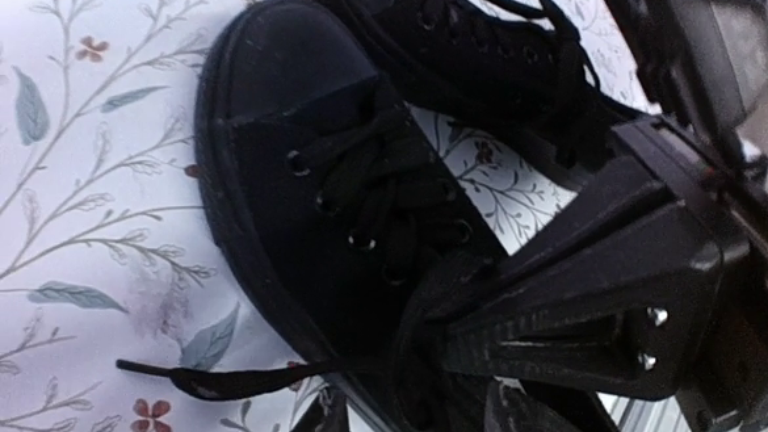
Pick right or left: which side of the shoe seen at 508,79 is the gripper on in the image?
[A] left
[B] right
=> [A] left
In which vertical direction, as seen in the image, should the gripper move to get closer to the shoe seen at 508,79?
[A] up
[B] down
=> [A] up
